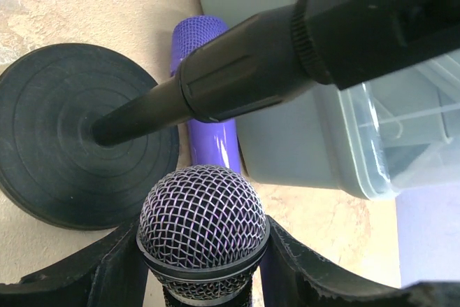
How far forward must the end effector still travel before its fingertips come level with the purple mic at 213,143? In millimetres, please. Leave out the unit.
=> 69
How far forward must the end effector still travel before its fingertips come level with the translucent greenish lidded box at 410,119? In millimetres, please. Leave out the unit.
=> 44
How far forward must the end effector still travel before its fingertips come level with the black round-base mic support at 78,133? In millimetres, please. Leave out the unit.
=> 40
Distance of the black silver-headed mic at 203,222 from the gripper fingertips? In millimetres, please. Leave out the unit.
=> 48
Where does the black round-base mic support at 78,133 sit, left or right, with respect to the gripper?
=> left
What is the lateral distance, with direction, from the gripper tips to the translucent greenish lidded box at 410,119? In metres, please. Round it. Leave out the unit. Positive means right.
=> 0.11
